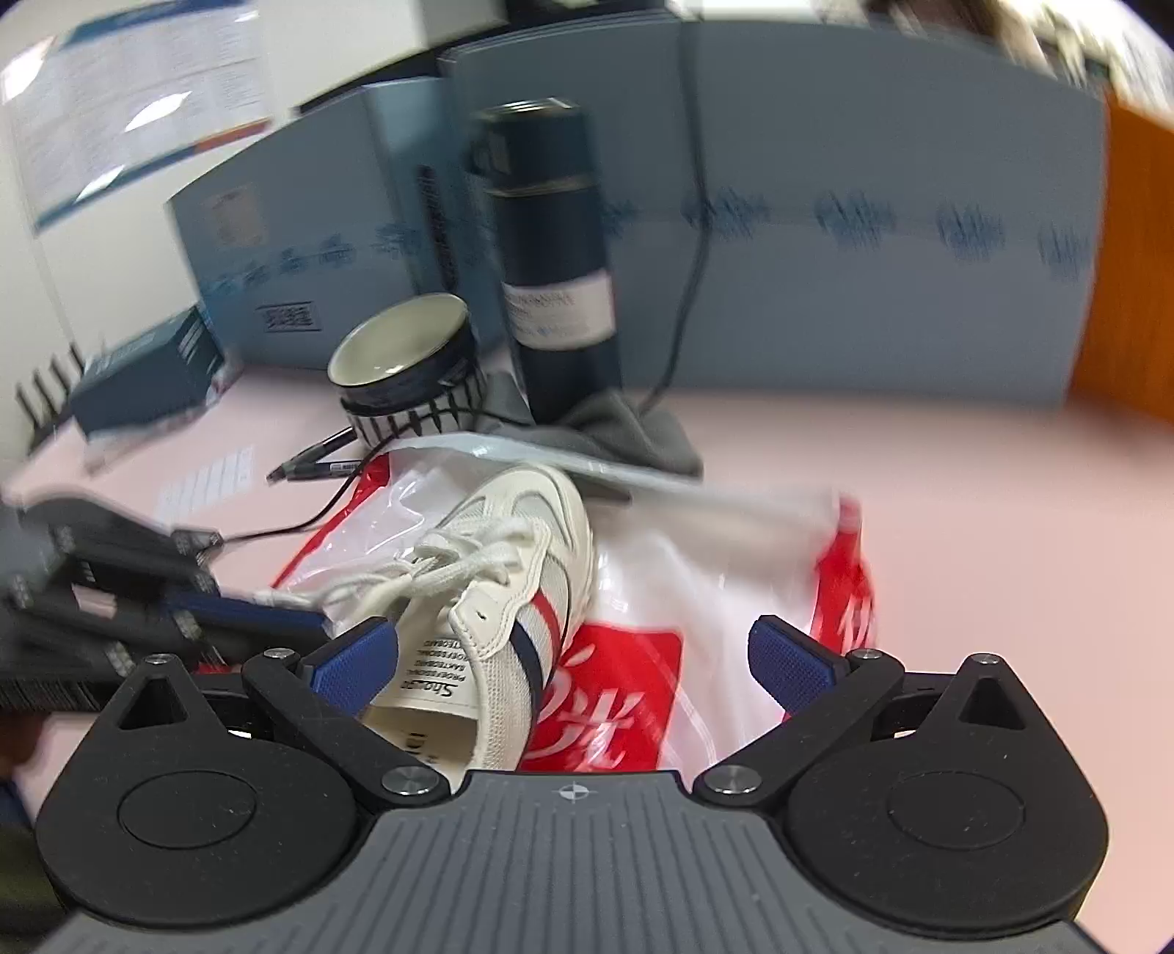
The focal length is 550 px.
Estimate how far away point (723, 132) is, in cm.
27.9
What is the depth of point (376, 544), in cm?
31.1
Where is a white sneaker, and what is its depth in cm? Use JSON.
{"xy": [486, 601], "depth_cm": 19.0}
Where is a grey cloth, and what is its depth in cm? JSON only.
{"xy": [605, 428], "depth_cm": 30.6}
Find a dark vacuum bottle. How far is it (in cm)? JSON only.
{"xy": [536, 160], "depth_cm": 25.2}
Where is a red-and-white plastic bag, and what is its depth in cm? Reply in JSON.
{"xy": [650, 687], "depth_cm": 22.7}
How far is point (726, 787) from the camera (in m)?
0.054
